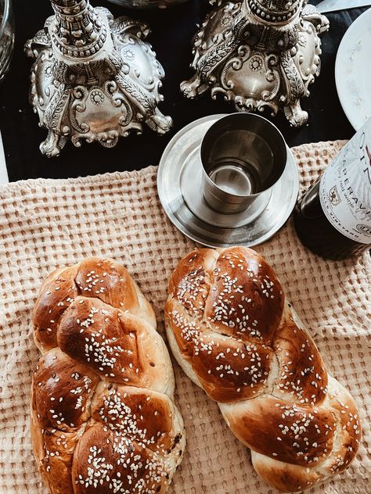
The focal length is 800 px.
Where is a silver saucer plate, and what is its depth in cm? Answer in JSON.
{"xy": [190, 182], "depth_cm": 68.6}
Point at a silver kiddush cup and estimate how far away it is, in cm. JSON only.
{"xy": [240, 162], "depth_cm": 68.7}
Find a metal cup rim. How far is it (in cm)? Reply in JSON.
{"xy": [243, 116], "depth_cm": 64.9}
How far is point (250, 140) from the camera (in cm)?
66.7
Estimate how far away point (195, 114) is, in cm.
70.7
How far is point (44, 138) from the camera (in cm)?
69.6
